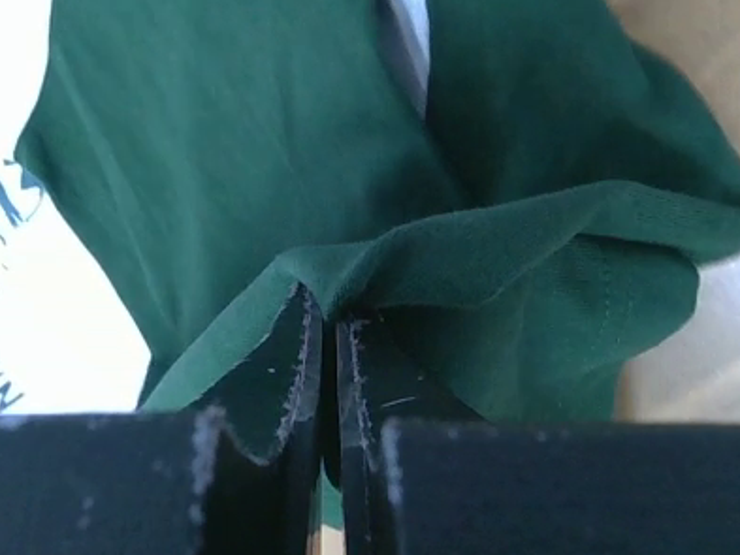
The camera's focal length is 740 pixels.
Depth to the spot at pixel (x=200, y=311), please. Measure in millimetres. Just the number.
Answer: 299
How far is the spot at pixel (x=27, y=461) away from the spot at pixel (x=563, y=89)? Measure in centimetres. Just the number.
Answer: 17.5
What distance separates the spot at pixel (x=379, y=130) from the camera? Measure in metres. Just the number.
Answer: 0.221
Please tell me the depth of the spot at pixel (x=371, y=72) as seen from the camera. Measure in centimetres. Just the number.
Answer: 21.5
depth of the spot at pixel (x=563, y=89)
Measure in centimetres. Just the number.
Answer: 18.8
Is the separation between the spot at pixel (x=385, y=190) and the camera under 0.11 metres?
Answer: No.
